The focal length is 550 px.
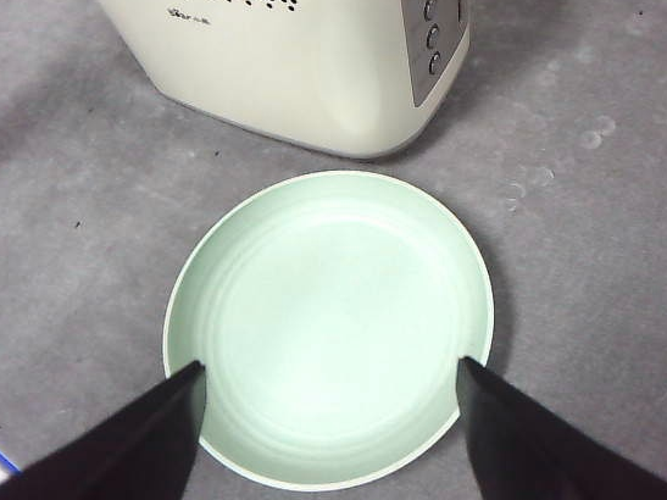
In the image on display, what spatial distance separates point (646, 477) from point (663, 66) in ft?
1.319

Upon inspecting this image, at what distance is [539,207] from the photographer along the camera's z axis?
0.359 metres

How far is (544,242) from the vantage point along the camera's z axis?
1.139 ft

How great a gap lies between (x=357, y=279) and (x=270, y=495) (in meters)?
0.139

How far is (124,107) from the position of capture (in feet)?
1.611

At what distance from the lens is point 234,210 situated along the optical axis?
0.373m

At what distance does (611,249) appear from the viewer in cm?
33.6

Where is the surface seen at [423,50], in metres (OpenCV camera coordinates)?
(0.055, -0.122, 0.336)

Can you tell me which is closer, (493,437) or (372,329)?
(493,437)

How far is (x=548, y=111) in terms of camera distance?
1.291 ft

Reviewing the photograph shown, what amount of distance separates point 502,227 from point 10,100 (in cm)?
47.6

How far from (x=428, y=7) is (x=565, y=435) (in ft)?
0.934

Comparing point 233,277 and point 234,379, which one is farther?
point 233,277

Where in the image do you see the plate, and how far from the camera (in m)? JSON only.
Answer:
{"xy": [332, 321], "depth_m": 0.350}

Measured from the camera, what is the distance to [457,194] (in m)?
0.378

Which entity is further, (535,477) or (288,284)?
(288,284)

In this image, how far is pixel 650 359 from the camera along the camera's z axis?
30.2 cm

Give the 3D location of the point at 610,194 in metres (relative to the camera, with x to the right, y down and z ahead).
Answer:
(0.177, -0.035, 0.353)
